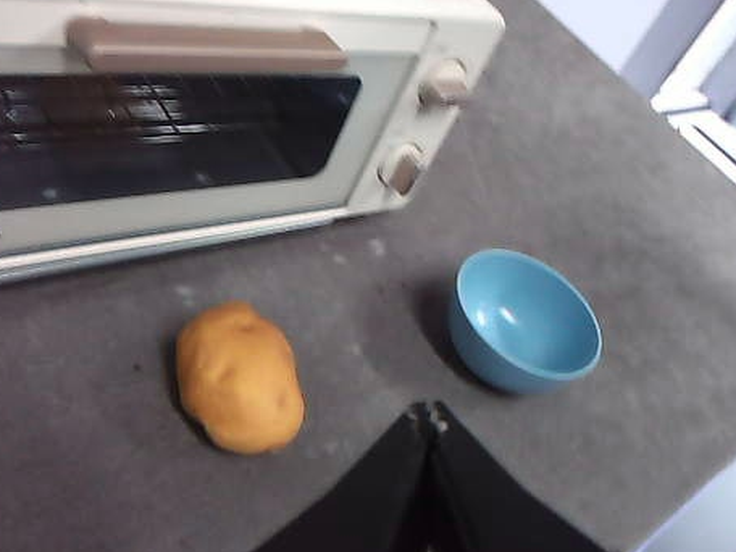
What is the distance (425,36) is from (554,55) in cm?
63.1

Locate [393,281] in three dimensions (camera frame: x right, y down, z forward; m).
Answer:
(0.020, 0.005, 0.585)

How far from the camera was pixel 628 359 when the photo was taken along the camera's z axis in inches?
24.75

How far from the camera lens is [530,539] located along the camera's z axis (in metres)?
0.082

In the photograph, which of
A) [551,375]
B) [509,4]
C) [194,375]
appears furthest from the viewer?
[509,4]

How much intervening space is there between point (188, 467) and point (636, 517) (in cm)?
31.2

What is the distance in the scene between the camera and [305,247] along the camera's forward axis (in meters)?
0.573

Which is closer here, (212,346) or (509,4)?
(212,346)

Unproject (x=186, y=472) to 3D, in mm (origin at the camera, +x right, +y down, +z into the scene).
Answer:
(-100, 109, 417)

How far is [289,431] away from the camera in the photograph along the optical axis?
1.366 feet

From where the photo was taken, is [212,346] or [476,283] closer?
[212,346]

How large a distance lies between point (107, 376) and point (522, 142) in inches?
21.27

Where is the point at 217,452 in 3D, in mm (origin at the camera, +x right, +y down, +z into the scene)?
(-86, 102, 431)

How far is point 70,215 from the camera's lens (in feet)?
1.417

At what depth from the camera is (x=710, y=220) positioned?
86.2 cm

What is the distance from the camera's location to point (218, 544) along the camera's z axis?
39.5 centimetres

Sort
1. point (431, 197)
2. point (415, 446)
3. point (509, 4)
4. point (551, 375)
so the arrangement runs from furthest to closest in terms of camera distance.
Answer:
point (509, 4) → point (431, 197) → point (551, 375) → point (415, 446)

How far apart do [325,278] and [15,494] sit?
0.252 meters

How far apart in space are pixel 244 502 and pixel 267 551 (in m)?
0.352

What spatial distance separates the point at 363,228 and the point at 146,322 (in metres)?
0.207

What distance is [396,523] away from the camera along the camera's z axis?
0.292ft

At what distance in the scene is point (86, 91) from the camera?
373 millimetres

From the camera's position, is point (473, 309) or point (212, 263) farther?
point (473, 309)
